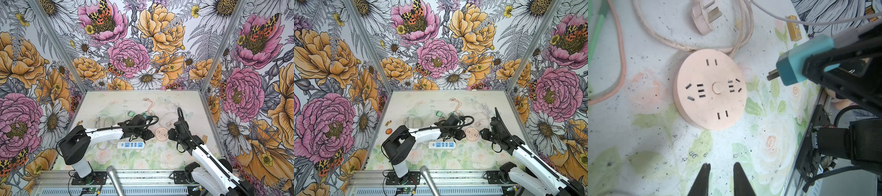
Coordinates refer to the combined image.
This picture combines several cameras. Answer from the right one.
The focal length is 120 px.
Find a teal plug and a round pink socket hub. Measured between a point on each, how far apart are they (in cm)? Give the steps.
Teal plug: at (800, 60), depth: about 10.8 cm
Round pink socket hub: at (710, 88), depth: about 15.2 cm
Offset in the image plane: about 8.8 cm
Depth offset = 15.2 - 10.8 = 4.4 cm
Distance = sqrt(offset in the image plane^2 + depth offset^2) = sqrt(8.8^2 + 4.4^2) = 9.8 cm
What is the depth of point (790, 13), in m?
0.342
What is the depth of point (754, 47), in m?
0.246
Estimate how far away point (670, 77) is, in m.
0.157
